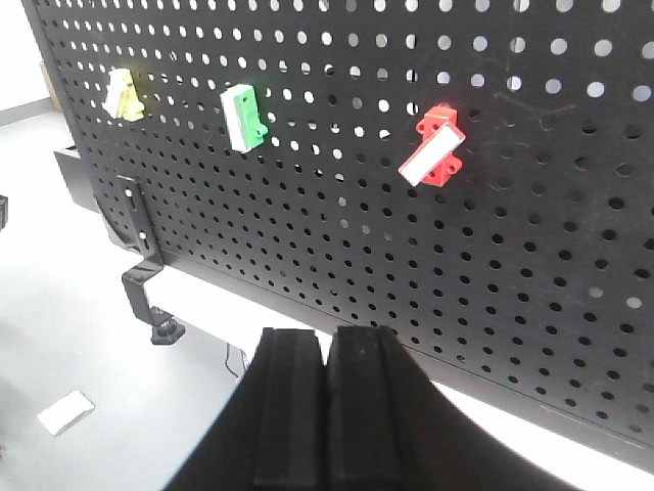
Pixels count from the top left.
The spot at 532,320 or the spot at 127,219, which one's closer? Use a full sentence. From the camera's viewpoint, the closer of the spot at 127,219 and the spot at 532,320 is the spot at 532,320.
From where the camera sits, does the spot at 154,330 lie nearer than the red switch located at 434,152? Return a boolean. false
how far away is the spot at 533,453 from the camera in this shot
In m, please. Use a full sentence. From the lens, the spot at 533,453 is about 0.302 metres away.
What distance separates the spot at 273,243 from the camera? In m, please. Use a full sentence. The spot at 273,243 lies at roughly 0.374 metres from the camera.
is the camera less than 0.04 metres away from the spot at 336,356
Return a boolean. false
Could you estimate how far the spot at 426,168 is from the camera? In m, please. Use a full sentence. The distance from the camera to the spot at 426,168 comes out to 0.246 metres.
